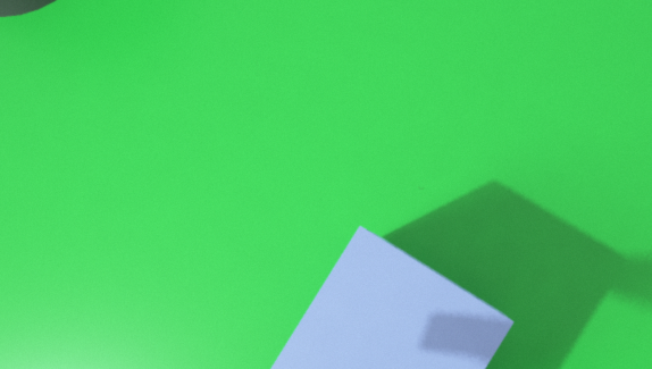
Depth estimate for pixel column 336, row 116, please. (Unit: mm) About 250 mm
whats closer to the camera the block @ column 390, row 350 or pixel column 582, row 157 The block @ column 390, row 350
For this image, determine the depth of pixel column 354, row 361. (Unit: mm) About 187 mm
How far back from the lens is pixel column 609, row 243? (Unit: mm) About 225 mm
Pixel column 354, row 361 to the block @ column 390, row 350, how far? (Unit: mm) About 10 mm
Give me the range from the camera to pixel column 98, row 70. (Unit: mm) About 271 mm
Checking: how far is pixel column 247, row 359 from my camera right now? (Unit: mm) About 244 mm
